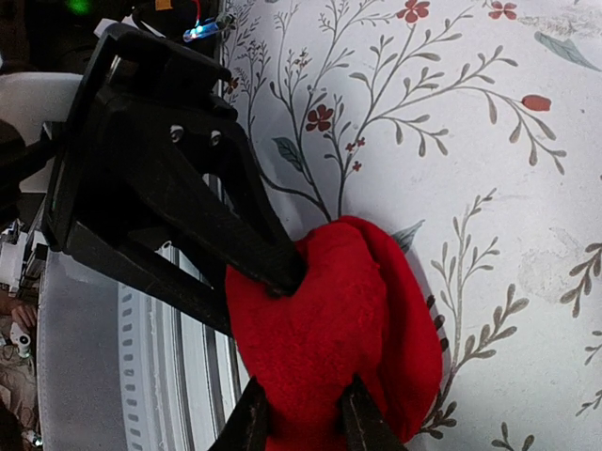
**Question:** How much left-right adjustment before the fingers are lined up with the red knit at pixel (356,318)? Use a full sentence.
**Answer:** The left/right gap between the gripper fingers and the red knit at pixel (356,318) measures 0.5 inches to the right.

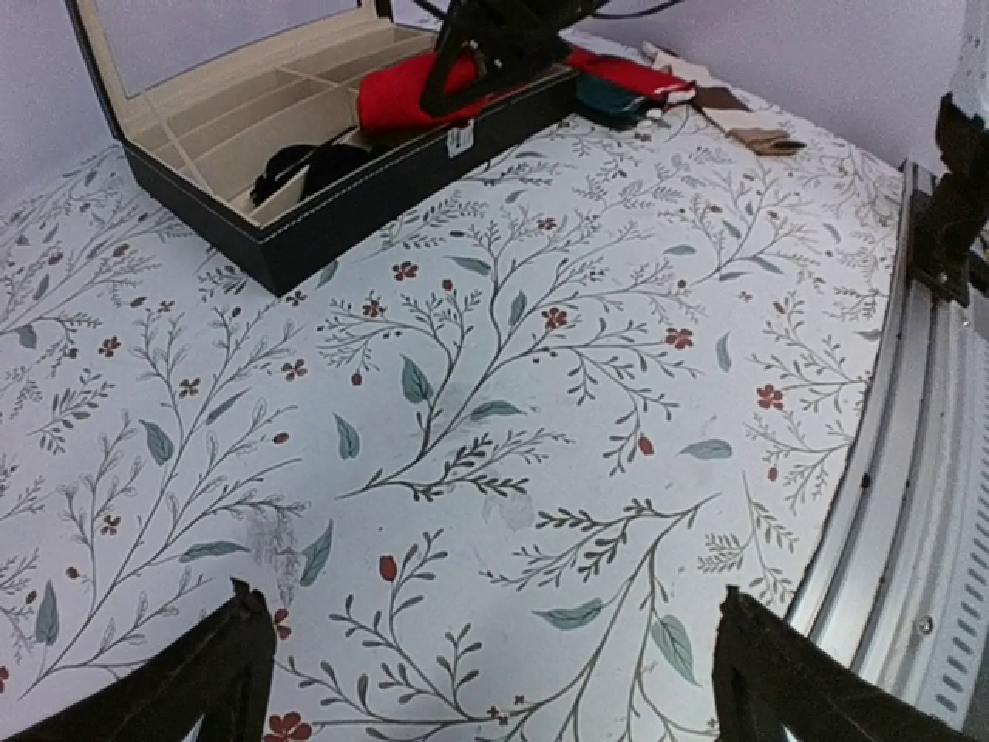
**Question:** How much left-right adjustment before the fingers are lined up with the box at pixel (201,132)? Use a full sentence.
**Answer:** The left/right gap between the gripper fingers and the box at pixel (201,132) measures 9.2 inches to the left.

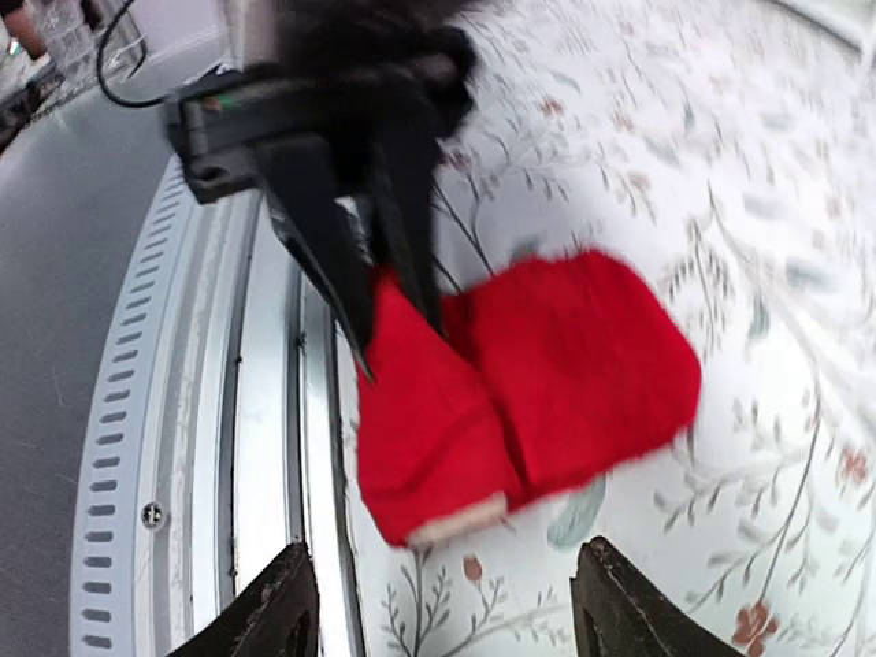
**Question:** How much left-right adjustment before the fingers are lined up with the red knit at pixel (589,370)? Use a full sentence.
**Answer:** The left/right gap between the gripper fingers and the red knit at pixel (589,370) measures 1.9 inches to the right.

